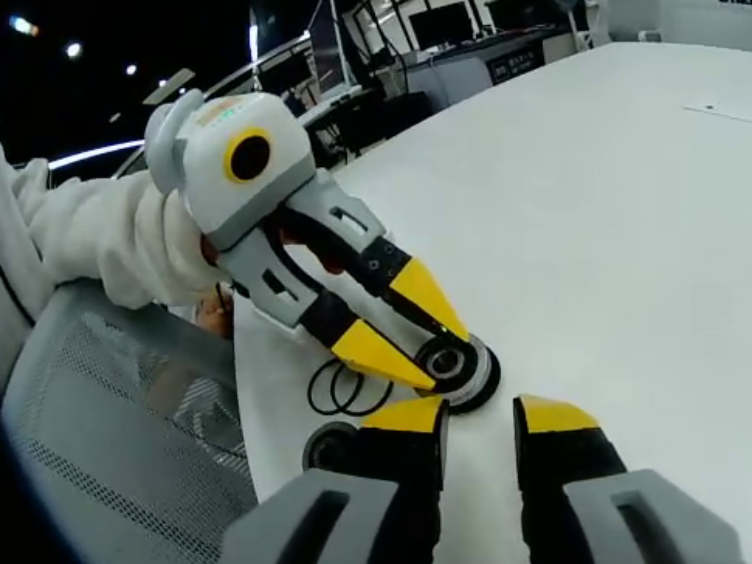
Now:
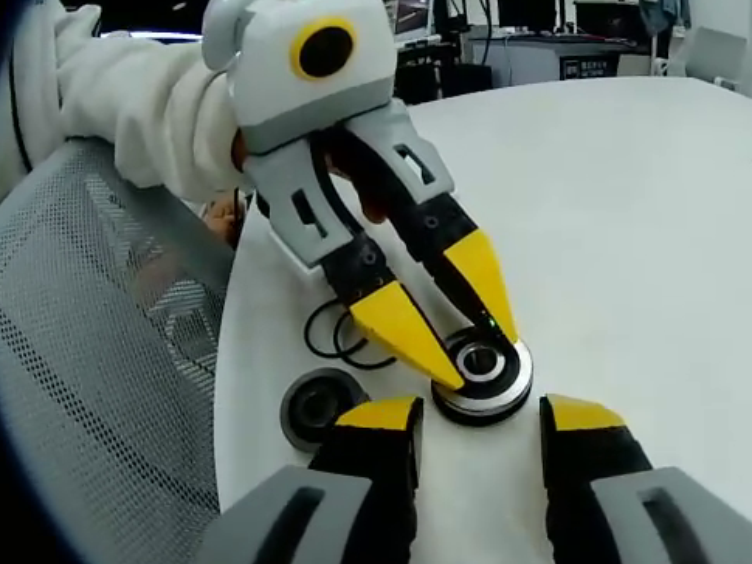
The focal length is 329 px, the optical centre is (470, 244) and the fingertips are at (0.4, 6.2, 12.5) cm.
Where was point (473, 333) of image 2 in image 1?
[436, 343]
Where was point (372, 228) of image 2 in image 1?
[335, 280]
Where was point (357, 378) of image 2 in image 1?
[357, 425]
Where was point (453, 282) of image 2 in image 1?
[406, 307]
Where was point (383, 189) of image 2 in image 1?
[332, 247]
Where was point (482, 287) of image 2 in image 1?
[428, 304]
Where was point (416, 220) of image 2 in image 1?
[363, 266]
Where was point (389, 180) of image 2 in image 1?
[333, 239]
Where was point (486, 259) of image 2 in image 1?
[425, 281]
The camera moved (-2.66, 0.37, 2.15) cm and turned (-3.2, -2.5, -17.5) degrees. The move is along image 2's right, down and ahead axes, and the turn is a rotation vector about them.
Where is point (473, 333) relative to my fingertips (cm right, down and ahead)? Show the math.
Match in image 1: (436, 343)
Lens distortion: too large to triangulate
Estimated depth: about 13.7 cm
Right of the camera = (x - centre x) * depth / focal length = (473 - 470) * 13.7 / 329 = 0.1 cm
Down from the camera = (y - centre y) * depth / focal length = (333 - 244) * 13.7 / 329 = 3.7 cm
Offset = (right, down, depth) - fingertips = (0.1, 3.7, 13.7) - (0.4, 6.2, 12.5) = (-0.3, -2.5, 1.2) cm
Between the fingers? no
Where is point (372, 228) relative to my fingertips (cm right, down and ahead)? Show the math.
Match in image 1: (335, 280)
Lens distortion: too large to triangulate
Estimated depth: about 24.8 cm
Right of the camera: about -7.6 cm
Down from the camera: about -1.2 cm
Offset = (right, down, depth) - fingertips = (-7.6, -1.2, 24.8) - (0.4, 6.2, 12.5) = (-8.0, -7.4, 12.3) cm
Between the fingers? no
